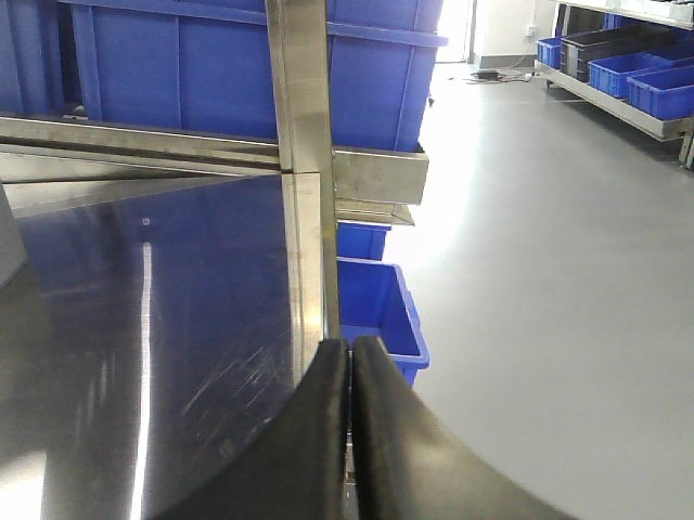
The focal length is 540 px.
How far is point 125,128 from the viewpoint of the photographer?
66.2cm

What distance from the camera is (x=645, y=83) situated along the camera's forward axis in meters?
2.872

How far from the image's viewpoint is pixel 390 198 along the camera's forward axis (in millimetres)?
725

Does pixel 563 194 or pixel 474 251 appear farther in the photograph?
pixel 563 194

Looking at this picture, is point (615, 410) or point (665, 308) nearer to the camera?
point (615, 410)

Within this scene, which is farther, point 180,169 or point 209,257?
point 180,169

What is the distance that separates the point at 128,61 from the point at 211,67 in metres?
0.102

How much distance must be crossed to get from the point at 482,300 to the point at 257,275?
1443mm

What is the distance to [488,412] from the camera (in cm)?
134.5

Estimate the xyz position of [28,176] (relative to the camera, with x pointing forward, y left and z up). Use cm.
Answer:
(66.6, 38.9, 8.2)

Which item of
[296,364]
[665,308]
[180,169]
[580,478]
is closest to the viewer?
[296,364]

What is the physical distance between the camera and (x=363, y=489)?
85 mm

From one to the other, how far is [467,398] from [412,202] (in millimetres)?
822

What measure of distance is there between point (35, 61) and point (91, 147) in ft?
0.410

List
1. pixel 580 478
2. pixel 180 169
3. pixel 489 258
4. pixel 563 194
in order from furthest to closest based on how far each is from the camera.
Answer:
1. pixel 563 194
2. pixel 489 258
3. pixel 580 478
4. pixel 180 169

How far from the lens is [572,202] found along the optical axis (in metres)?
2.452

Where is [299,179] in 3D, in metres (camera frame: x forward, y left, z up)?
(0.628, 0.054, 0.075)

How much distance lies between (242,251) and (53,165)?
0.337 m

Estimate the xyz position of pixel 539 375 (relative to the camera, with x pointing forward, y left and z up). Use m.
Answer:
(1.457, -0.519, -0.357)

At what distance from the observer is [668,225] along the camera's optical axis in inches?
87.00

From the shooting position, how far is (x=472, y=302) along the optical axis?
1764 millimetres

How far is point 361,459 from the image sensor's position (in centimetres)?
9.6

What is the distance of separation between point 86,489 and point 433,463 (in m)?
0.251
